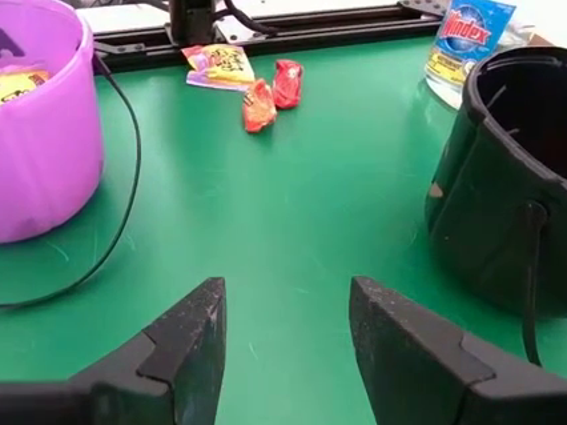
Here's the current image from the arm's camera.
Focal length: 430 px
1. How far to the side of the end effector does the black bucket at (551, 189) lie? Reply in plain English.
The horizontal offset in the image from the tool tip to the black bucket at (551, 189) is 15.0 cm to the right.
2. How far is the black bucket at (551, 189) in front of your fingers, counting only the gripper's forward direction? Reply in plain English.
In the gripper's forward direction, the gap from the tips to the black bucket at (551, 189) measures 12.2 cm.
